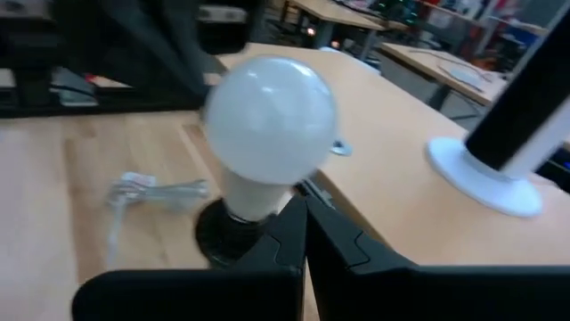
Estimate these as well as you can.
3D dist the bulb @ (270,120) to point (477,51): 478.6cm
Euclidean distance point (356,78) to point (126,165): 90.6cm
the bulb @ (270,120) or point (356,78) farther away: point (356,78)
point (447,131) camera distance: 94.0cm
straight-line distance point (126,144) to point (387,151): 56.4cm
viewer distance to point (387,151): 71.3cm
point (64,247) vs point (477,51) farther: point (477,51)
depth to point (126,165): 44.6cm
